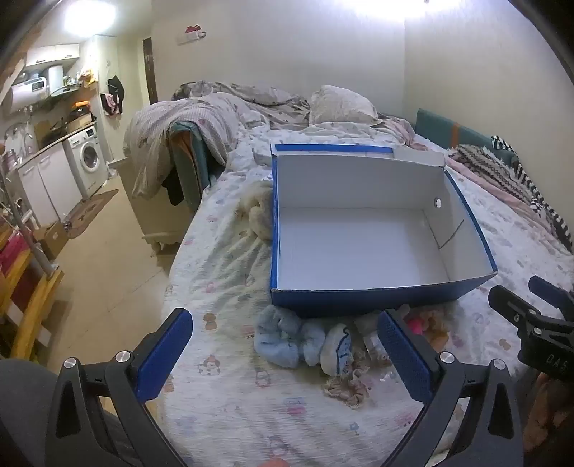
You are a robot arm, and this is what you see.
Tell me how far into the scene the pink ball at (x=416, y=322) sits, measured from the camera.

26 centimeters

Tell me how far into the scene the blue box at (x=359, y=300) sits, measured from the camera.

24 centimeters

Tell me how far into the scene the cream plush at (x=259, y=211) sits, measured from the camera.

41 centimeters

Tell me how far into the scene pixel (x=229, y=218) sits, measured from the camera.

47 centimeters

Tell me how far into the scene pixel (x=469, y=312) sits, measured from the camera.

28 centimeters

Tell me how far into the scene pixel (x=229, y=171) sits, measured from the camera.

63 centimeters

